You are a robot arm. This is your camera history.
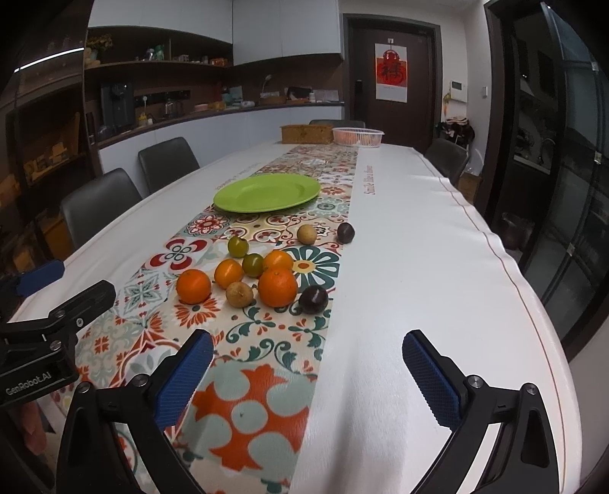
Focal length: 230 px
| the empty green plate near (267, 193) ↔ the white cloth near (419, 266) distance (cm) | 34.8 |
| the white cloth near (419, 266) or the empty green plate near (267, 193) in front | white cloth |
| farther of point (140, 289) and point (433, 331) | point (140, 289) |
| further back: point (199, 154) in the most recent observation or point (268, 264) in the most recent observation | point (199, 154) in the most recent observation |
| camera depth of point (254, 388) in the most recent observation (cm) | 16.4 |
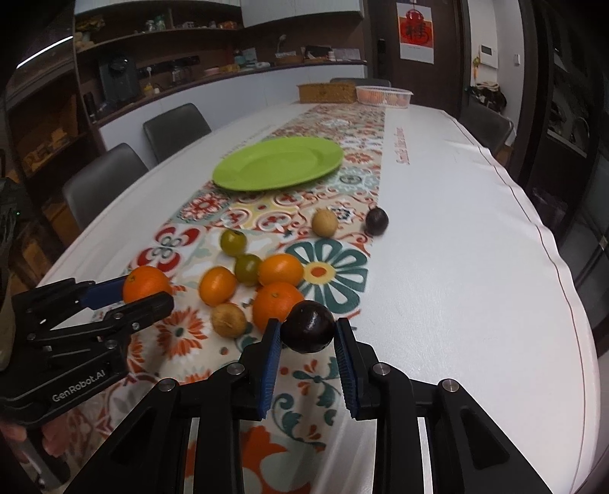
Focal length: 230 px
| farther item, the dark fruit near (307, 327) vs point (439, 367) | point (439, 367) |
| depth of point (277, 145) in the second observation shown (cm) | 42.6 |
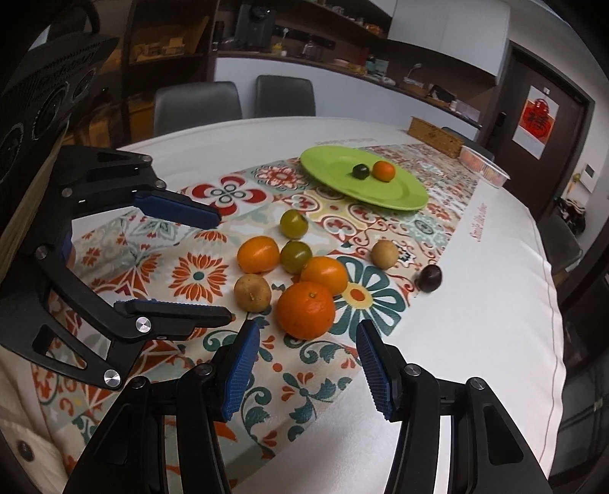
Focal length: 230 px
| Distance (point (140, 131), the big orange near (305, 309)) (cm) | 118.2 |
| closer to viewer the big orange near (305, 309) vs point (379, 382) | point (379, 382) |
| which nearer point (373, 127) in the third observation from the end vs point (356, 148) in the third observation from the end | point (356, 148) in the third observation from the end |
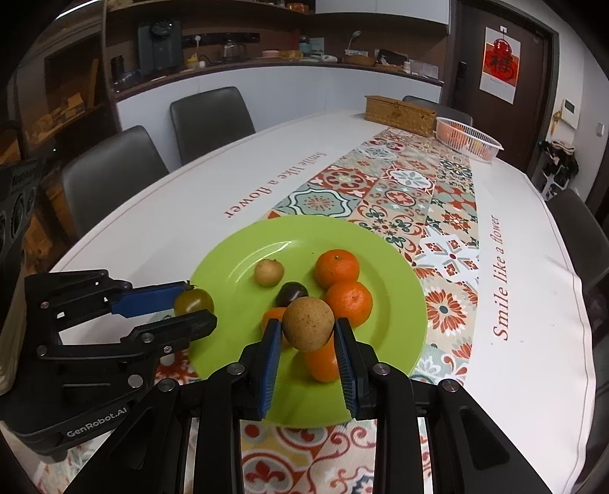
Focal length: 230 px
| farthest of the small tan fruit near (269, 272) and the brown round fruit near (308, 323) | small tan fruit |
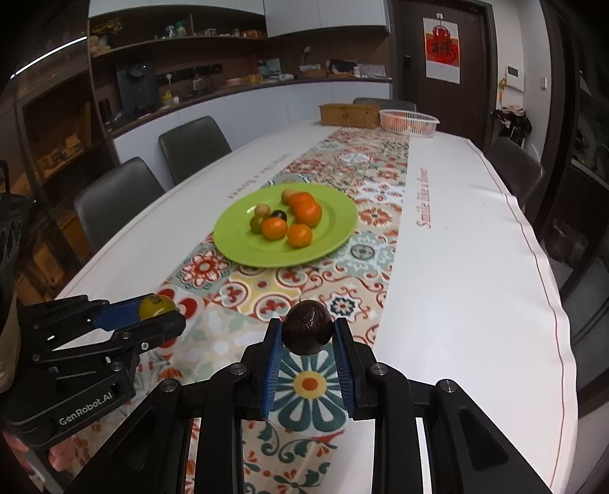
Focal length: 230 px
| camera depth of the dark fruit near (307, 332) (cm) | 10.9 |
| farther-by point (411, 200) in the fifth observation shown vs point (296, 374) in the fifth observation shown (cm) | 20.1 |
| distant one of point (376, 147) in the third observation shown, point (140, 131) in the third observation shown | point (140, 131) in the third observation shown |
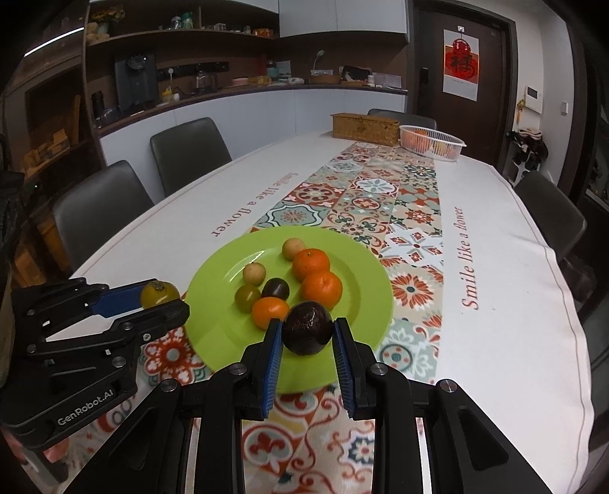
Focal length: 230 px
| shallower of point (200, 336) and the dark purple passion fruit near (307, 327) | dark purple passion fruit near (307, 327) |
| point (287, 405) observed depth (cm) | 16.8 |
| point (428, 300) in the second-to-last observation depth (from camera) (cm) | 24.1 |
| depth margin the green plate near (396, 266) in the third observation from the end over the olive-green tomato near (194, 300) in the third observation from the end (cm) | 8.6 |
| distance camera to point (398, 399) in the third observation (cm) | 6.9 |
